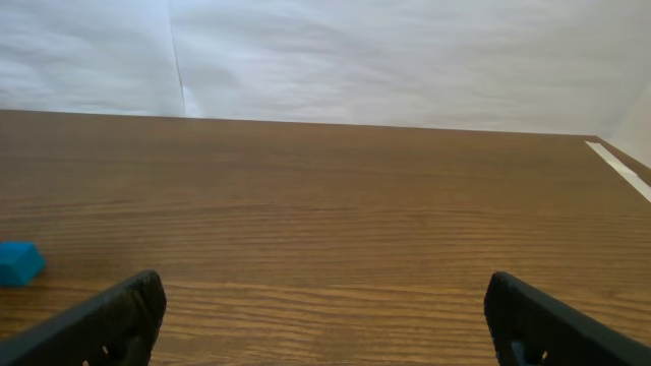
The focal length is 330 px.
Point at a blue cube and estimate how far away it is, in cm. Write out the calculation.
Position in the image: (18, 262)
Opposite edges: (22, 242), (22, 286)
Size in the image = 286 - 242 = 44 px
True size: about 3.8 cm
Depth = focal length * true size / size in the image = 330 * 3.8 / 44 = 28.5 cm
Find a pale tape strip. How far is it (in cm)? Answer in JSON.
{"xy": [620, 168], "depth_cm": 55.6}
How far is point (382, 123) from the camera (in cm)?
63.9
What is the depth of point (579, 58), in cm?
57.4
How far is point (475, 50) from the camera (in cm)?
56.3
